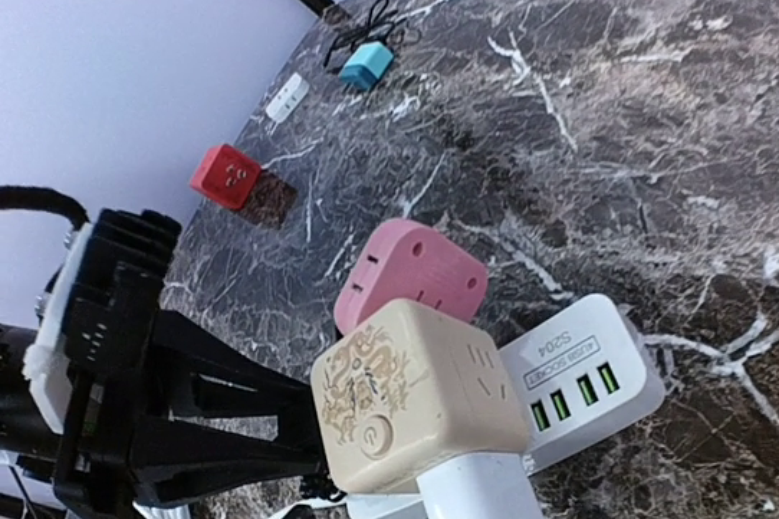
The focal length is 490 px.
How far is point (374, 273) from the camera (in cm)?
19.5
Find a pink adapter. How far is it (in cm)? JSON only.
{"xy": [407, 262], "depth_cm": 20.1}
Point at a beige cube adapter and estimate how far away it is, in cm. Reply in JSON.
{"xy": [413, 394], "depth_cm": 15.1}
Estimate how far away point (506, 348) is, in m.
0.209
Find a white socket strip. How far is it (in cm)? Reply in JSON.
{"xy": [585, 380], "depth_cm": 18.2}
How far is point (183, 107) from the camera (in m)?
0.656
